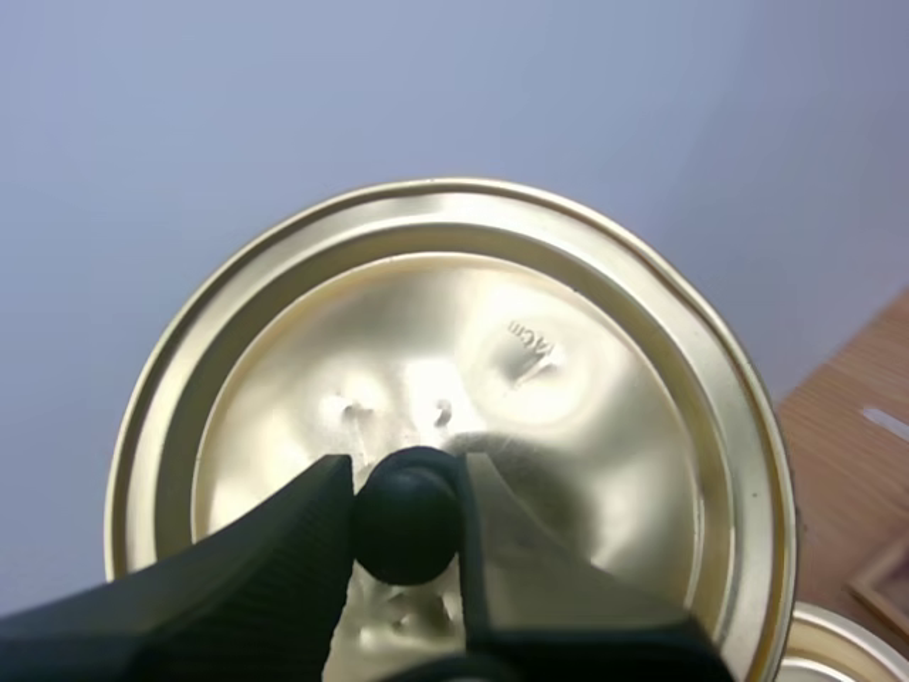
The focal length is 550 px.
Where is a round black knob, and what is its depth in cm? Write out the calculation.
Position in the image: (406, 515)
Edge pixels: (406, 449), (406, 586)
Size in pixels = 586 − 449 = 137 px
Actual size ≈ 3.0 cm
Distance from the camera = focal length × actual size ÷ size in pixels = 550 × 3.0 ÷ 137 = 12.0 cm
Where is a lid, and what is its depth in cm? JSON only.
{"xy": [455, 355], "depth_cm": 15.0}
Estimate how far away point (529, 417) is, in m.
0.14
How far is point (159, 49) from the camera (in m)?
0.21
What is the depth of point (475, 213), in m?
0.15
